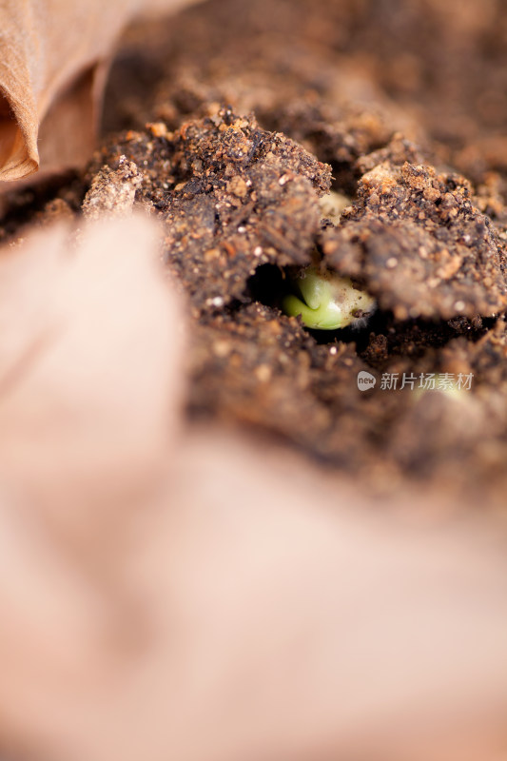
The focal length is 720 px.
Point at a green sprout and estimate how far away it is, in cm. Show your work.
Location: (327, 301)
Edges: (285, 296), (374, 308)
Size in the image = √((374 − 285)² + (308 − 296)²) = 90 px
Physical size ≈ 1.0 cm
Depth = focal length × physical size ÷ size in the image = 720 × 1.0 ÷ 90 = 8.0 cm
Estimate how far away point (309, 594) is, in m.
0.07
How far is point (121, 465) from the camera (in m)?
0.07
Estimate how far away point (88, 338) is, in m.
0.07
